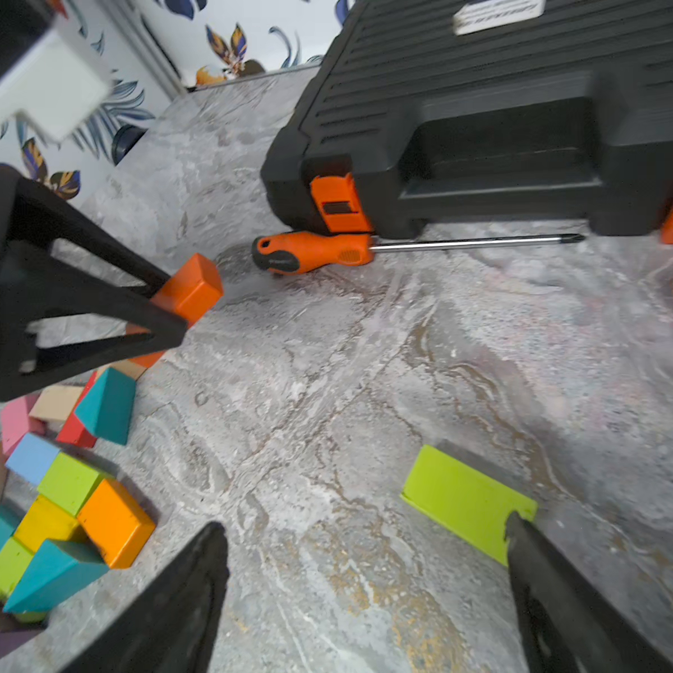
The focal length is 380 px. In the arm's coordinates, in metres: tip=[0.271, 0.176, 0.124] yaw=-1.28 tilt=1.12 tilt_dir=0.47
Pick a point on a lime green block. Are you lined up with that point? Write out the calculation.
Lime green block: pixel (455, 494)
Going straight down, the gripper lands at: (449, 581)
Error right in the image: about 0.010 m
Error up in the image: about 0.033 m
Image right, in the arm's axes = (cos(yaw), sin(yaw)) = (cos(-1.28), sin(-1.28)) = (0.287, -0.958)
Image up, in the arm's axes = (-sin(yaw), cos(yaw)) = (0.958, 0.287)
Move = error right * image right + error up * image up = 0.010 * (0.287, -0.958) + 0.033 * (0.958, 0.287) = (0.034, 0.000) m
Goal = tip + move = (0.271, 0.176) + (0.034, 0.000) = (0.305, 0.176) m
Length of the move = sqrt(0.034^2 + 0.000^2) = 0.034 m
Lined up (within 0.02 m)? 0.034 >= 0.02, so no
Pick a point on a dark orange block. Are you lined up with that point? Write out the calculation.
Dark orange block: pixel (74, 433)
Going straight down, the gripper lands at: (449, 581)
Error right in the image: about -0.300 m
Error up in the image: about 0.100 m
Image right, in the arm's axes = (cos(yaw), sin(yaw)) = (cos(-1.28), sin(-1.28)) = (0.287, -0.958)
Image up, in the arm's axes = (-sin(yaw), cos(yaw)) = (0.958, 0.287)
Move = error right * image right + error up * image up = -0.300 * (0.287, -0.958) + 0.100 * (0.958, 0.287) = (0.010, 0.316) m
Goal = tip + move = (0.271, 0.176) + (0.010, 0.316) = (0.281, 0.492) m
Length of the move = sqrt(0.010^2 + 0.316^2) = 0.316 m
Lined up (within 0.02 m)? 0.316 >= 0.02, so no
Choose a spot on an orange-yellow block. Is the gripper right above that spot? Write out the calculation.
Orange-yellow block: pixel (119, 526)
Going straight down, the gripper lands at: (449, 581)
Error right in the image: about -0.215 m
Error up in the image: about 0.030 m
Image right, in the arm's axes = (cos(yaw), sin(yaw)) = (cos(-1.28), sin(-1.28)) = (0.287, -0.958)
Image up, in the arm's axes = (-sin(yaw), cos(yaw)) = (0.958, 0.287)
Move = error right * image right + error up * image up = -0.215 * (0.287, -0.958) + 0.030 * (0.958, 0.287) = (-0.033, 0.215) m
Goal = tip + move = (0.271, 0.176) + (-0.033, 0.215) = (0.238, 0.391) m
Length of the move = sqrt((-0.033)^2 + 0.215^2) = 0.218 m
Lined up (within 0.02 m)? 0.218 >= 0.02, so no
